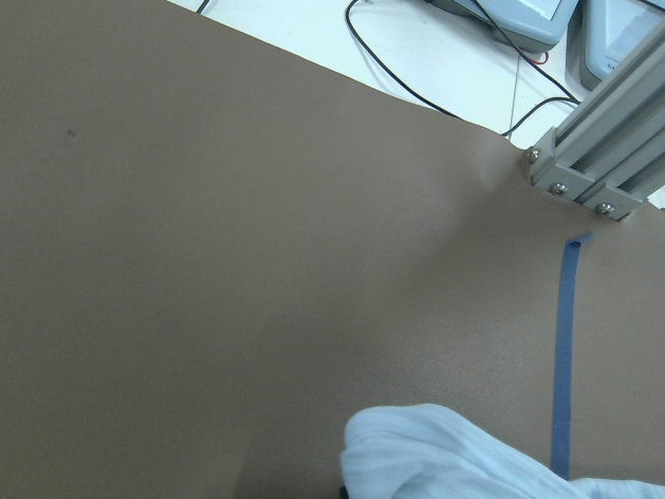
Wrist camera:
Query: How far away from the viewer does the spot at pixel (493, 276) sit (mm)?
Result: 269mm
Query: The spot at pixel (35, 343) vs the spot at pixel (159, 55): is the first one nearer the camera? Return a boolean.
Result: true
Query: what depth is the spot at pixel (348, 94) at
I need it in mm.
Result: 309mm
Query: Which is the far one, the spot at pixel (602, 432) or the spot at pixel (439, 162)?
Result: the spot at pixel (439, 162)
